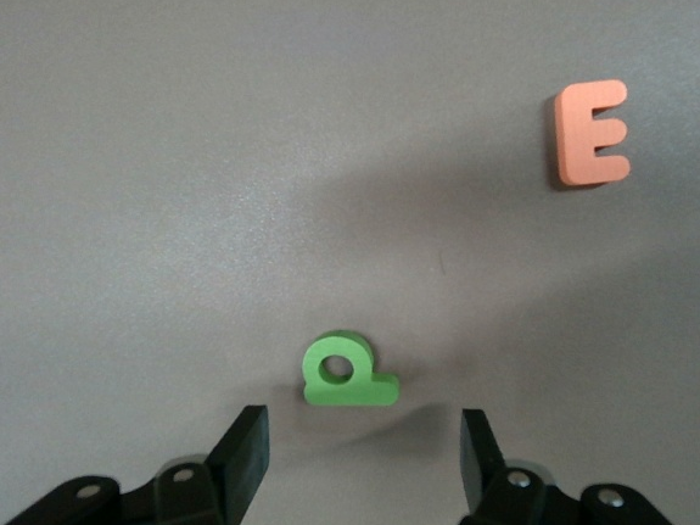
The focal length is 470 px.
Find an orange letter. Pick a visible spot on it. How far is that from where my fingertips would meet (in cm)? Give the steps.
Where the fingertips would meet: at (363, 442), depth: about 16.4 cm
Orange letter: at (582, 135), depth: about 15.0 cm
Forward = object depth - fingertip depth = 15.0 - 16.4 = -1.4 cm
Right of the fingertips: about 7.1 cm
Down from the fingertips: about -10.3 cm
Total distance = sqrt(forward^2 + right^2 + down^2) = sqrt((-1.4)^2 + 7.1^2 + (-10.3)^2) = 12.6 cm
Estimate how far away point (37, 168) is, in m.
0.165
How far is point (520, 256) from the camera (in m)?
0.163
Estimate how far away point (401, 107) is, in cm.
15.8
